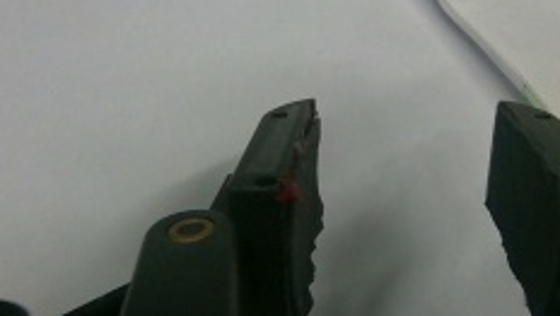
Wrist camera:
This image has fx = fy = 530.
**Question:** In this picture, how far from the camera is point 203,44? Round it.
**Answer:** 15 centimeters

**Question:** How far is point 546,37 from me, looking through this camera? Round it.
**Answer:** 15 centimeters

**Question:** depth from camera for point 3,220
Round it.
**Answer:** 13 centimeters

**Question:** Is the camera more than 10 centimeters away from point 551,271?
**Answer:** No

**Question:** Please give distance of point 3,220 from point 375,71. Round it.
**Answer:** 10 centimeters

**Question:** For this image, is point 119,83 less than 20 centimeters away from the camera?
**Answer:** Yes

